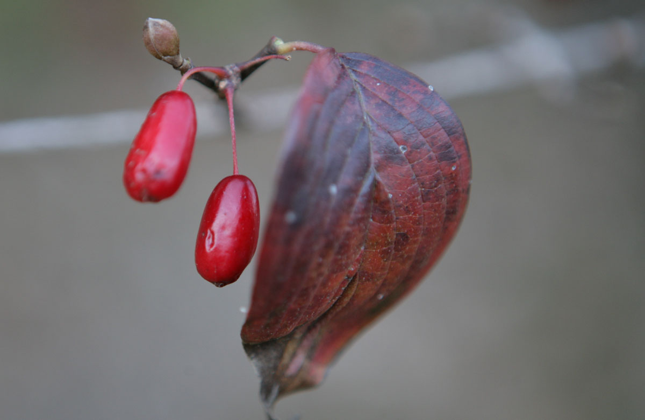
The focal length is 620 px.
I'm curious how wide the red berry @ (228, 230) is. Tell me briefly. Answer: Close to 0.8 cm.
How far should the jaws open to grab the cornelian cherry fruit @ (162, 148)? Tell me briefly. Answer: Somewhere near 0.7 cm.
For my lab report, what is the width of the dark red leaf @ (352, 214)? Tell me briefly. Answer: Just about 2.3 cm.
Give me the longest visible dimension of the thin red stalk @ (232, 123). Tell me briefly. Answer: Estimated 1.3 cm.
